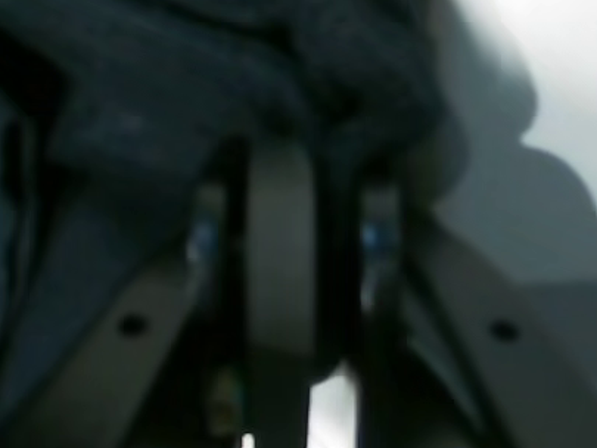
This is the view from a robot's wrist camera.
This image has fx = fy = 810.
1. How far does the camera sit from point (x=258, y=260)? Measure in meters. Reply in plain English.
It's 0.097 m away.
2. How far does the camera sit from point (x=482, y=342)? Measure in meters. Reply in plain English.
It's 0.081 m away.
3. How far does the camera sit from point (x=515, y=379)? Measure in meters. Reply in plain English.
It's 0.076 m away.
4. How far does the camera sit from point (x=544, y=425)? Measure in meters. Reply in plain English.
It's 0.070 m away.
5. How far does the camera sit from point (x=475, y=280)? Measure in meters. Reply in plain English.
It's 0.092 m away.
